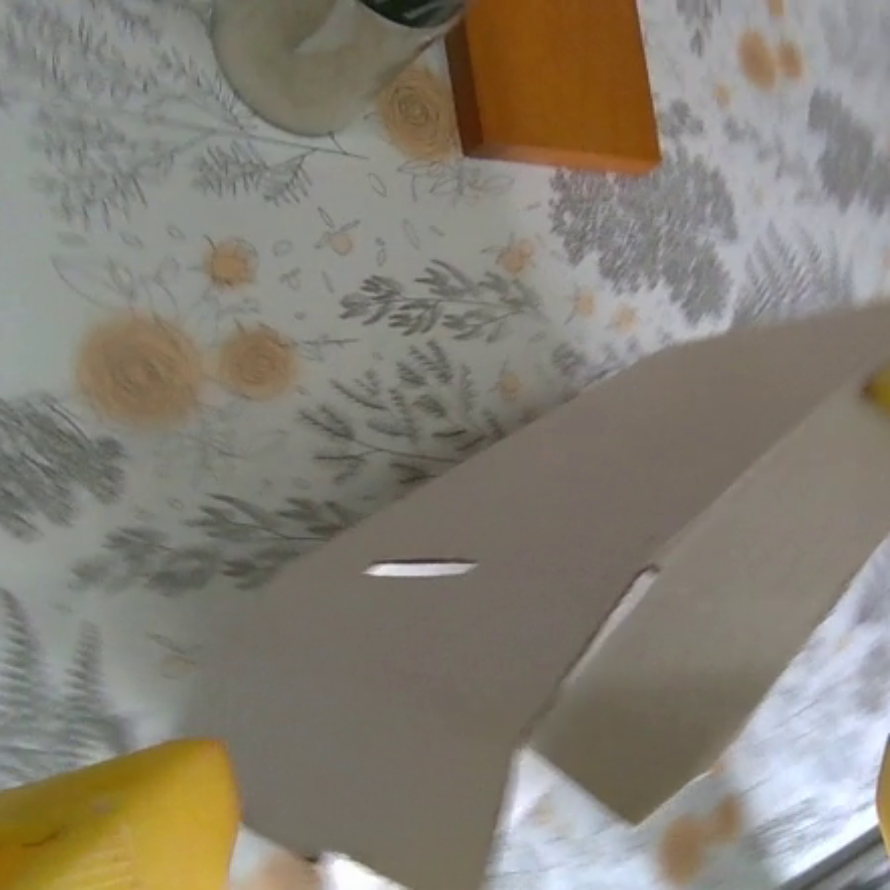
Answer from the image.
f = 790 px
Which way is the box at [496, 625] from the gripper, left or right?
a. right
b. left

b

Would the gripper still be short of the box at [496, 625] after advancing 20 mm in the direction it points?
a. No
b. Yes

b

